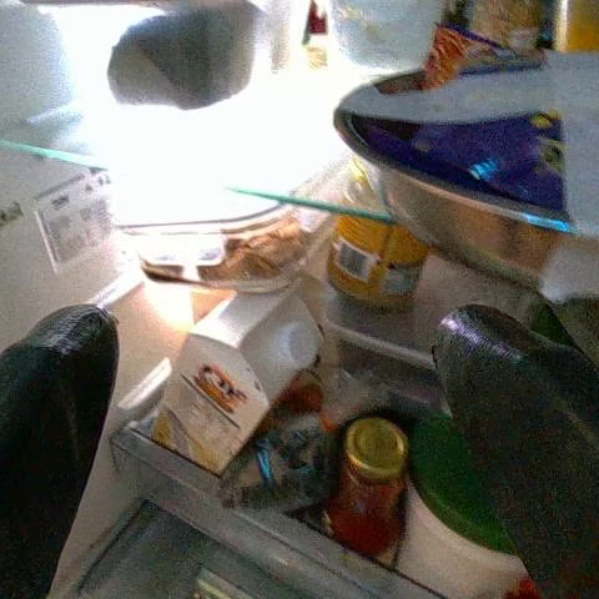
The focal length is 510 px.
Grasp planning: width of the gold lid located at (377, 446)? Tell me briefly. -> roughly 36 millimeters
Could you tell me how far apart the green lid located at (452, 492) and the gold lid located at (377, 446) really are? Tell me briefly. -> Straight line: 47 millimeters.
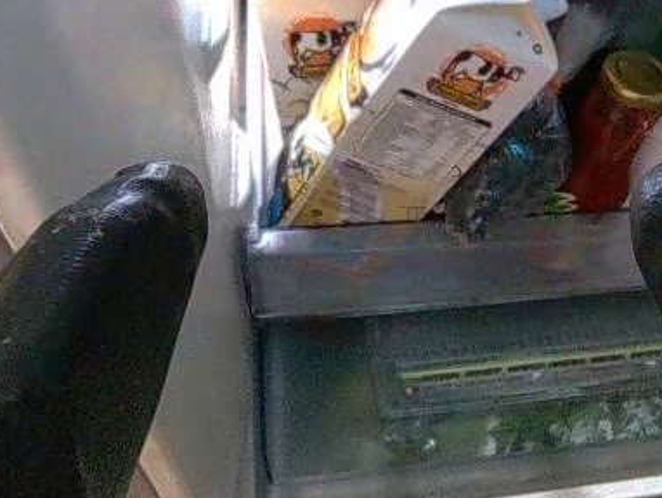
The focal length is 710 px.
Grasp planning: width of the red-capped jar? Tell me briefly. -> roughly 37 millimeters
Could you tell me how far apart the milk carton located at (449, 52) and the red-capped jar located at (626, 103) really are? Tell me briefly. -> Straight line: 108 millimeters.
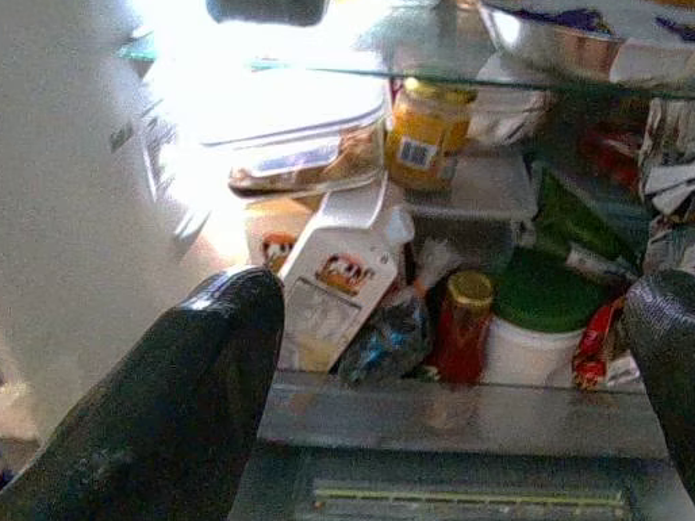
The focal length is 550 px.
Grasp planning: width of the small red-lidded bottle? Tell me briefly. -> roughly 39 millimeters
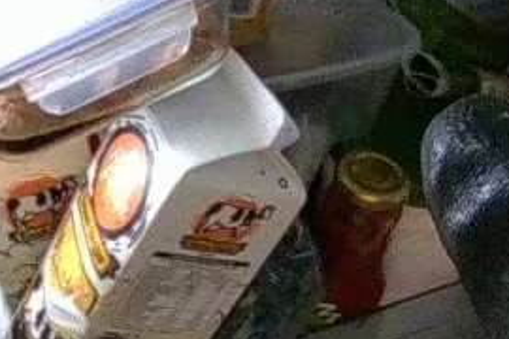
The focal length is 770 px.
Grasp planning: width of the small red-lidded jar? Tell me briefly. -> roughly 40 millimeters
